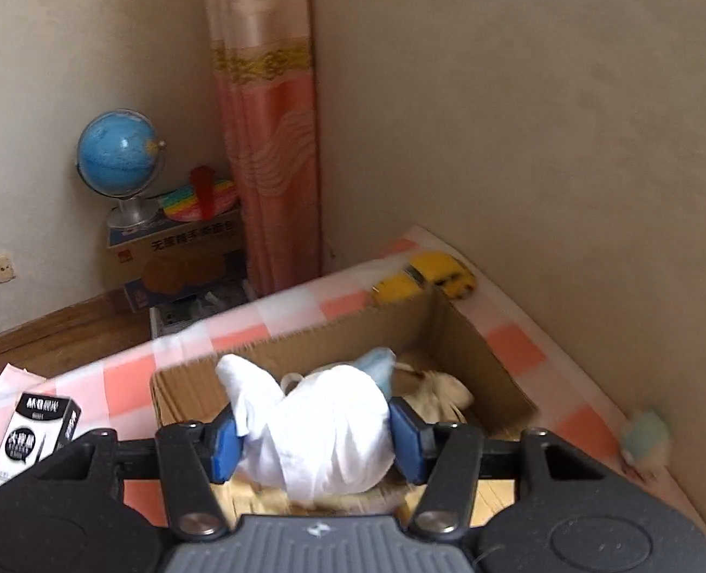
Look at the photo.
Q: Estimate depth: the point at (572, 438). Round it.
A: about 0.29 metres
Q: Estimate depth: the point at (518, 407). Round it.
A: about 0.25 metres
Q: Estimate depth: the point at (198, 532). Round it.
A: about 0.05 metres
